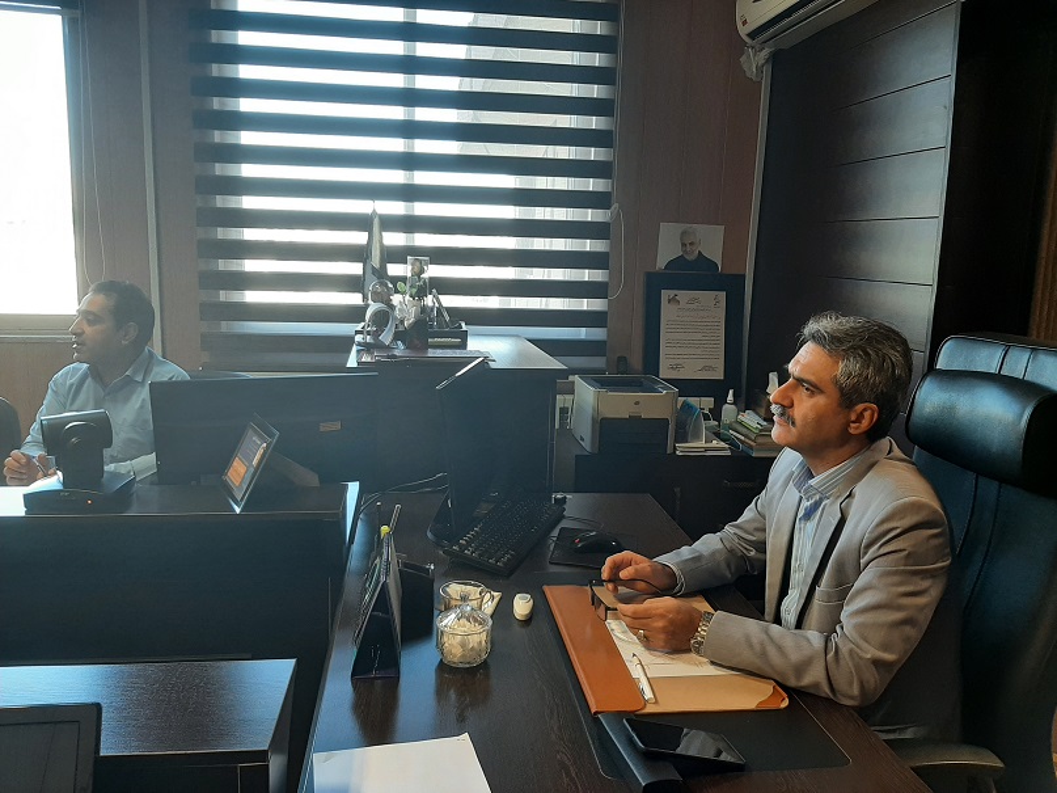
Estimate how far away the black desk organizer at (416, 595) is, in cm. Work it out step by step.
Edge pixels: (413, 562), (416, 641)
True size ≈ 14.7 cm
Apparent size = sqrt((416 - 413)^2 + (641 - 562)^2) = 79 px
Focal length ≈ 790 px
Distance = focal length * true size / apparent size = 790 * 14.7 / 79 = 147.0 cm
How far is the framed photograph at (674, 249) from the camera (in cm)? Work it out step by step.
Edge pixels: (657, 246), (723, 246)
True size ≈ 29.4 cm
Apparent size = 723 - 657 = 66 px
Distance = focal length * true size / apparent size = 790 * 29.4 / 66 = 351.9 cm
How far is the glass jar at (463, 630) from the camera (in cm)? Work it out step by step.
Edge pixels: (463, 601), (463, 669)
True size ≈ 11.5 cm
Apparent size = 669 - 601 = 68 px
Distance = focal length * true size / apparent size = 790 * 11.5 / 68 = 133.6 cm
